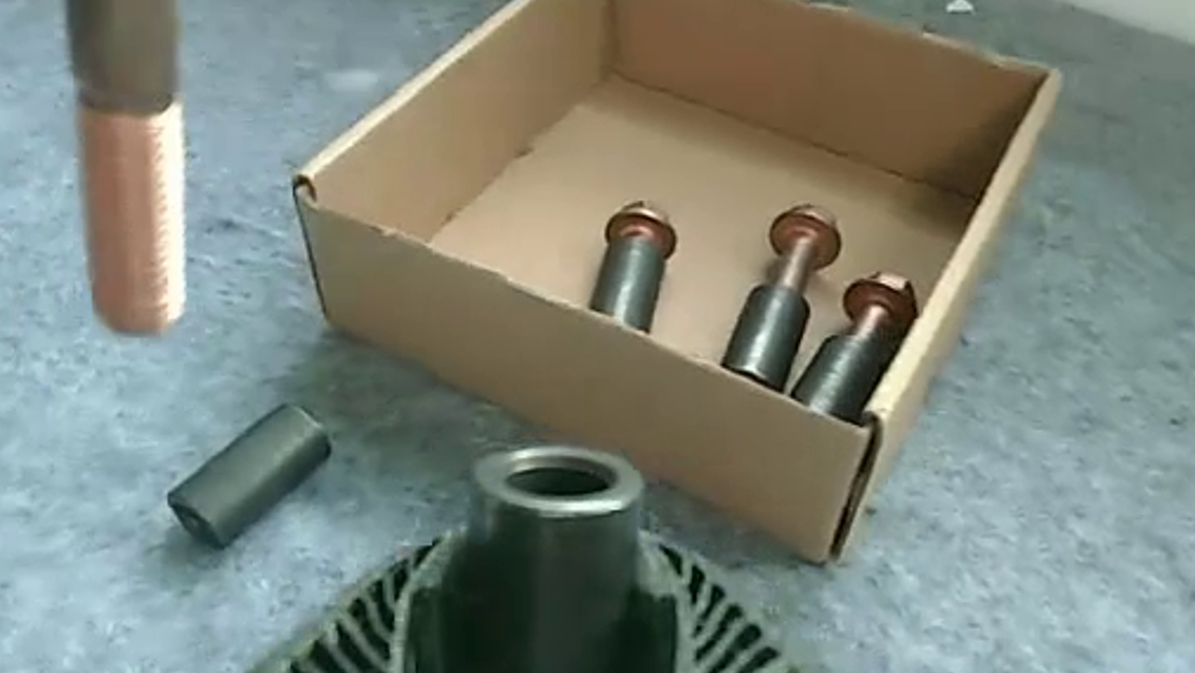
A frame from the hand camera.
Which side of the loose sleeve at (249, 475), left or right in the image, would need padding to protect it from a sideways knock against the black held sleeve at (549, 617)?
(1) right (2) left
(1) right
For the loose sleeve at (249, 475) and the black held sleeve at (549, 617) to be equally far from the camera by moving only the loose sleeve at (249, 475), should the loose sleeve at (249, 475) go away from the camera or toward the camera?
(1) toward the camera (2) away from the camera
(1) toward the camera
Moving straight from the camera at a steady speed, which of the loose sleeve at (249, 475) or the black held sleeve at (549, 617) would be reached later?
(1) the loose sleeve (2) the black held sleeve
(1) the loose sleeve
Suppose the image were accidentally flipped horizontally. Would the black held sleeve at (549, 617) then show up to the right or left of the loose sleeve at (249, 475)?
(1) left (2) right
(1) left
